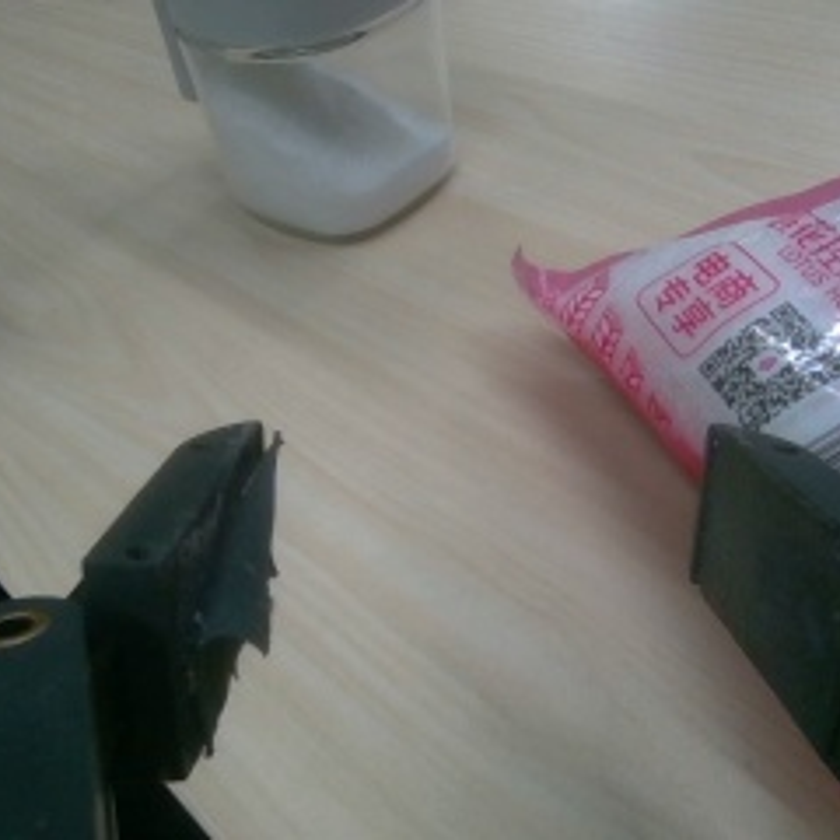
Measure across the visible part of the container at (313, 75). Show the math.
Actual span ≈ 8.1 cm
Edge pixels: (211, 119), (449, 119)
Span in the image = 449 − 211 = 238 px
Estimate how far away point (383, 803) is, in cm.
14.3
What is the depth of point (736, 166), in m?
0.265
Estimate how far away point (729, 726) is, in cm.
14.4
